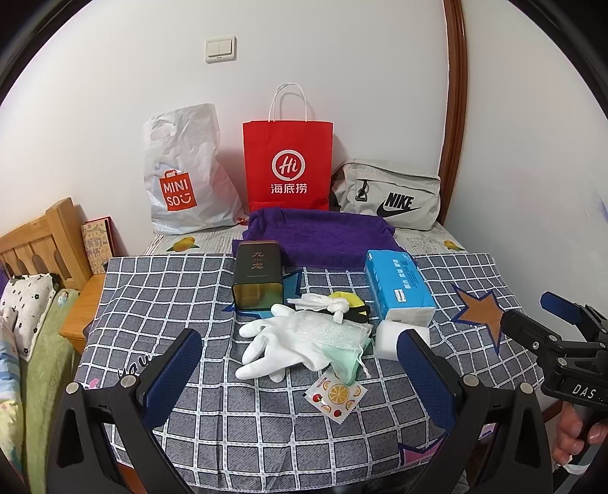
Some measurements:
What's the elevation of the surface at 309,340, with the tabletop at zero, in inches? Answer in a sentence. It's 1.6 in up.
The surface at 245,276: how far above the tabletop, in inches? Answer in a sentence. Its height is 2.3 in.
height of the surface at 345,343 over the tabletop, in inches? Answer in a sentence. It's 1.7 in up.
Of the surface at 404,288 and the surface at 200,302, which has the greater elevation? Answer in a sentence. The surface at 404,288 is higher.
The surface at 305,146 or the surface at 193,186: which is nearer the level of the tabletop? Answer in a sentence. The surface at 193,186 is lower.
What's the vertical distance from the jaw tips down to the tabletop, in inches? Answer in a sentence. I'd estimate 7.1 in.
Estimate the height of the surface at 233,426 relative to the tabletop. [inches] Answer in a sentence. It's 0.0 in up.
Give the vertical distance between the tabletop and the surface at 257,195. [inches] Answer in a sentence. It's 2.7 in up.
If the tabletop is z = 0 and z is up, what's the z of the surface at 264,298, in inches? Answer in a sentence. It's 0.9 in up.
